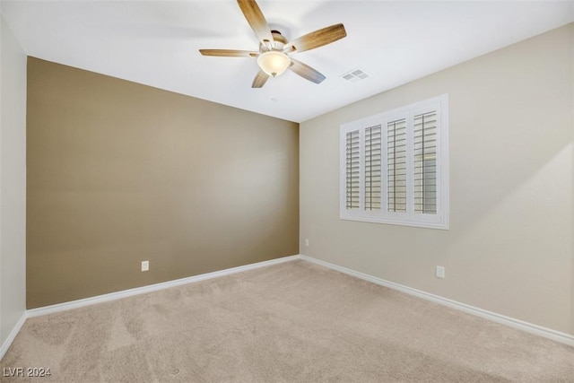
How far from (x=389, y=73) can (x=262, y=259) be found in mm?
3328

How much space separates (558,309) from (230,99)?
13.8 feet

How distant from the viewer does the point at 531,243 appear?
7.23 feet

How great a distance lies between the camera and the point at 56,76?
260 centimetres

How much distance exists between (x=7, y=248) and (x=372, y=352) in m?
3.12

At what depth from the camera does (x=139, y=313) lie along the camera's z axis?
2525 mm

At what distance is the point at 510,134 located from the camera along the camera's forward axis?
2.32 meters

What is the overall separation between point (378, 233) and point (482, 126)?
1724mm

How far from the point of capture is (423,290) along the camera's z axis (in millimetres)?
2910

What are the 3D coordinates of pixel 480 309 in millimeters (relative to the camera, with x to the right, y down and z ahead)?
(1972, 1199, 2471)

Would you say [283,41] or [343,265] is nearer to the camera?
[283,41]

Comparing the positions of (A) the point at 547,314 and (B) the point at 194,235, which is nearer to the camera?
(A) the point at 547,314

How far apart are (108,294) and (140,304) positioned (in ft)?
1.52

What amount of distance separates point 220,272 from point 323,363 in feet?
7.56

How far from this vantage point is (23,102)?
239 cm

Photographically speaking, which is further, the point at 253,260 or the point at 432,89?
the point at 253,260

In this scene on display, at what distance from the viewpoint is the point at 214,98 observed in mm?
3555

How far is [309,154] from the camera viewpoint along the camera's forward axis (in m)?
4.57

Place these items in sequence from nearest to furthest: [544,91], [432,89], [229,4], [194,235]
[229,4], [544,91], [432,89], [194,235]

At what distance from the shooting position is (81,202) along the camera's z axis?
2719 millimetres

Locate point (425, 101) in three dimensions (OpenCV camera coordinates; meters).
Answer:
(1.67, -1.08, 2.91)

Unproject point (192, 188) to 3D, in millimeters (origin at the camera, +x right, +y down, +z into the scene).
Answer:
(-1367, -39, 3500)

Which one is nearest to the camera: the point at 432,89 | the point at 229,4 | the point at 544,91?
the point at 229,4
